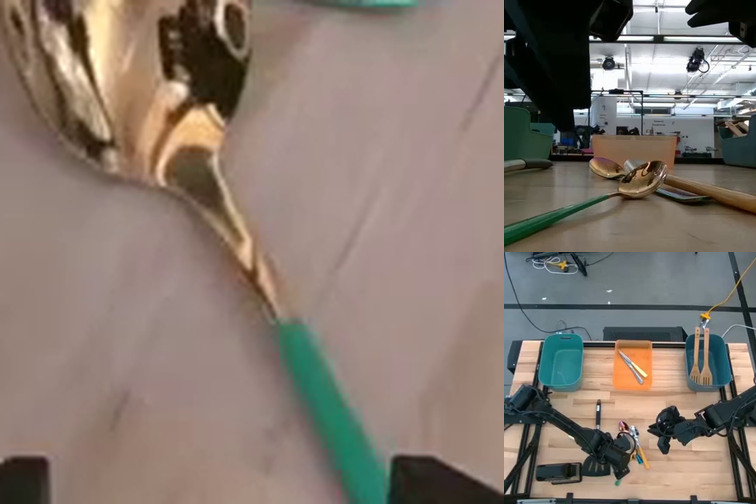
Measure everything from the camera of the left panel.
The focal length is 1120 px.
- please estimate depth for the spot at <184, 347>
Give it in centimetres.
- About 16.4 centimetres.
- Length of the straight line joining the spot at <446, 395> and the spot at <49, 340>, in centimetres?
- About 6.6 centimetres.
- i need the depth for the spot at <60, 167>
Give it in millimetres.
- About 156 millimetres.
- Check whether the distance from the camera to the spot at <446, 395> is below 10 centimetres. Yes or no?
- No.
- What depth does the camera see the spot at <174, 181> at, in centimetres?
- About 15.6 centimetres.
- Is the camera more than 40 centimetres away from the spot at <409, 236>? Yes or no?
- No.
